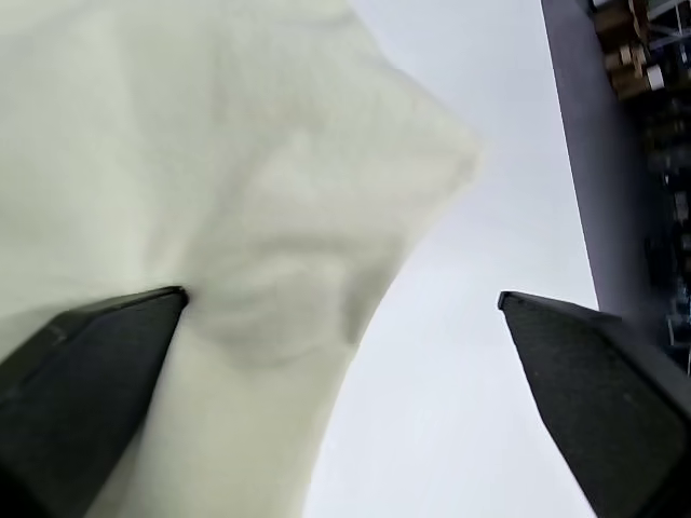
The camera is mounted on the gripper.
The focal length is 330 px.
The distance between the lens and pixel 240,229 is 4.0 inches.
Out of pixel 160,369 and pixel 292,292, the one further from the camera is pixel 292,292.
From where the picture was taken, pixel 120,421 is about 2.7 inches away.
